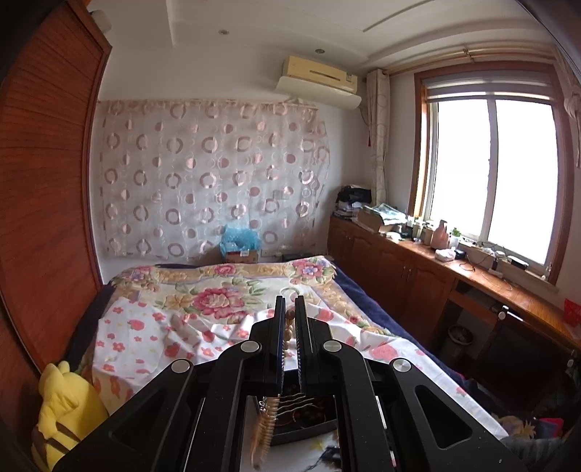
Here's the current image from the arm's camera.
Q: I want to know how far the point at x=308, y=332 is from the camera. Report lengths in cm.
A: About 8.9 centimeters.
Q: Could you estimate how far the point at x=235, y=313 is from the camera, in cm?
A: Around 101.3 centimeters.
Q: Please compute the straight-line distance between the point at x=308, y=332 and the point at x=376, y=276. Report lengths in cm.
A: Looks like 185.3 centimeters.
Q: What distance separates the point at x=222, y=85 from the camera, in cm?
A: Looks like 158.1 centimeters.
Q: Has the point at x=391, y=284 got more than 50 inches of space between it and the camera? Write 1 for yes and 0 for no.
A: 1
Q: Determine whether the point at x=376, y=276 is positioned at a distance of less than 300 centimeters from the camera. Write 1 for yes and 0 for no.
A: 1
